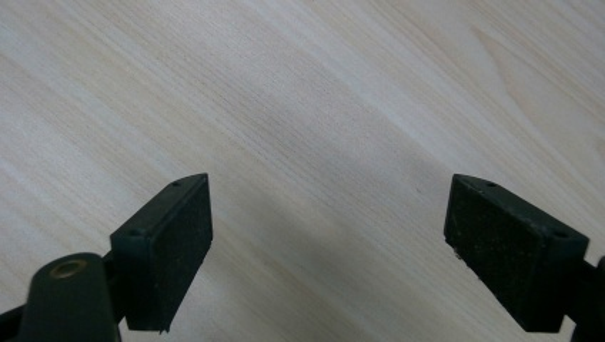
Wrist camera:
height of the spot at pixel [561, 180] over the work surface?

Its height is 0 cm.

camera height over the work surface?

It's 14 cm up.

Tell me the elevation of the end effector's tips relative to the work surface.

The tips are 3 cm up.

